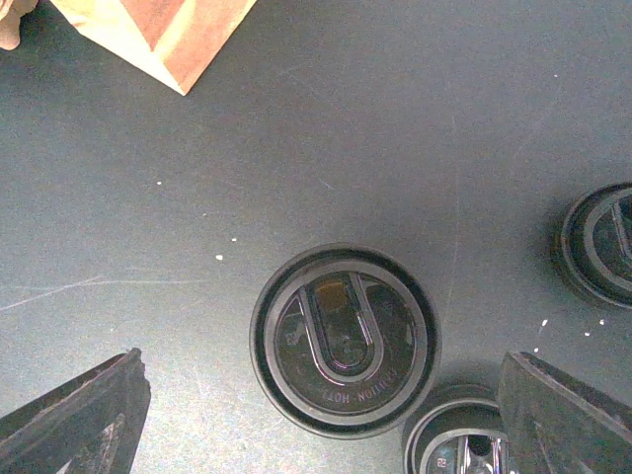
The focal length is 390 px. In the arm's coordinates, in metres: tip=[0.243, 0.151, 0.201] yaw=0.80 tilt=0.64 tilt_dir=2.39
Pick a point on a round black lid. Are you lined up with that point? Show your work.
Round black lid: pixel (346, 341)
Spot straight below the gripper: (324, 346)
Error right in the image ≈ 0.010 m
Error up in the image ≈ 0.003 m
Image right, in the arm's axes = (cos(yaw), sin(yaw)) = (cos(0.80), sin(0.80)) = (0.697, 0.717)
Image up, in the arm's axes = (-sin(yaw), cos(yaw)) = (-0.717, 0.697)
Move = error right × image right + error up × image up = 0.010 × (0.697, 0.717) + 0.003 × (-0.717, 0.697) = (0.005, 0.009) m
Goal = tip + move = (0.243, 0.151) + (0.005, 0.009) = (0.248, 0.160) m
Distance to move = √(0.005² + 0.009²) = 0.010 m
Lined up (within 0.02 m)? 0.010 < 0.02, so yes
